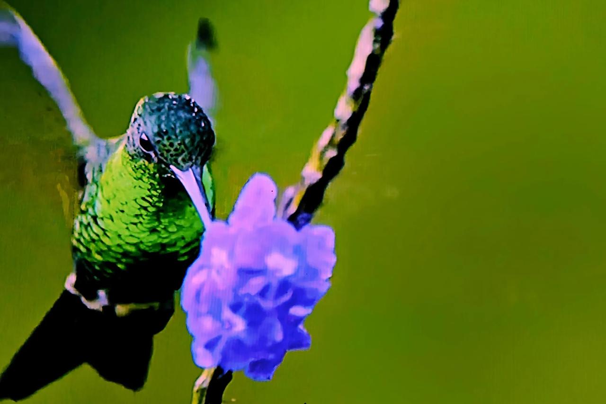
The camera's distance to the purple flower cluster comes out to 120mm.
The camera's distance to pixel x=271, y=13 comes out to 124mm.
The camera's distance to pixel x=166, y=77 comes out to 122mm.
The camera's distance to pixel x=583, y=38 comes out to 126mm.
